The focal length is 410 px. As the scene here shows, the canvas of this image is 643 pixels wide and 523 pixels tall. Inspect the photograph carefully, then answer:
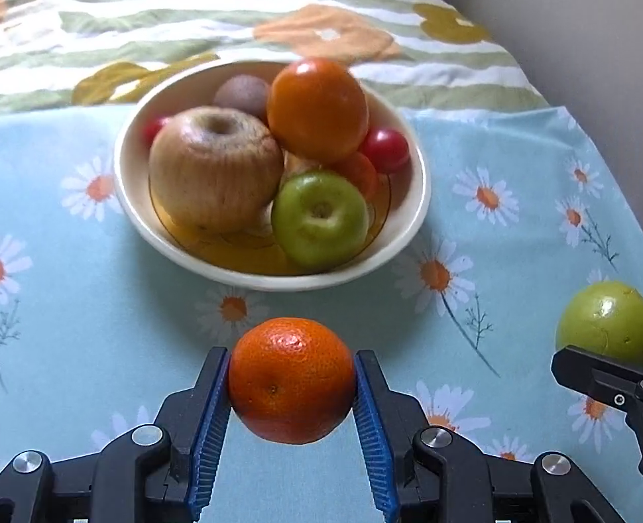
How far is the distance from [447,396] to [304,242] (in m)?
0.118

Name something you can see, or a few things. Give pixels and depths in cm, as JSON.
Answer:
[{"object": "bowl", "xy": [402, 242], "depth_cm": 21.8}, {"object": "tabletop", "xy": [51, 328], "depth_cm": 18.9}, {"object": "small orange", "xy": [291, 379], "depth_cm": 9.8}]

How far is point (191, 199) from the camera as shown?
18.8cm

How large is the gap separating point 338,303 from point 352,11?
0.812 meters

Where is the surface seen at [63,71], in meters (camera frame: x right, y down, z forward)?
(-0.453, -0.338, 0.562)

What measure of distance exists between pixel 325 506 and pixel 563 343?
13.7 centimetres

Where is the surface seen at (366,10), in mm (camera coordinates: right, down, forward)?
(115, -584, 821)

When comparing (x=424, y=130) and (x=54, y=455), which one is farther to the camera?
(x=424, y=130)

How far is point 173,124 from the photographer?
191mm

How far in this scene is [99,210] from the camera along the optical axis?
0.234m

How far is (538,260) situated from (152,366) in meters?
0.274

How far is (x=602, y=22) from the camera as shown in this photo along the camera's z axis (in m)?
0.649

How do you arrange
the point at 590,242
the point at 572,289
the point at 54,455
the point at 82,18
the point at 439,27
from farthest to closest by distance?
the point at 439,27 > the point at 82,18 > the point at 590,242 > the point at 572,289 > the point at 54,455

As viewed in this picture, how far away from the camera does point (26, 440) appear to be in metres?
0.155

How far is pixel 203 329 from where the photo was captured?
0.689 feet

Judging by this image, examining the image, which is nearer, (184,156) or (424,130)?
(184,156)

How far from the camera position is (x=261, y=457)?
0.596ft

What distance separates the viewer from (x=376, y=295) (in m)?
0.241
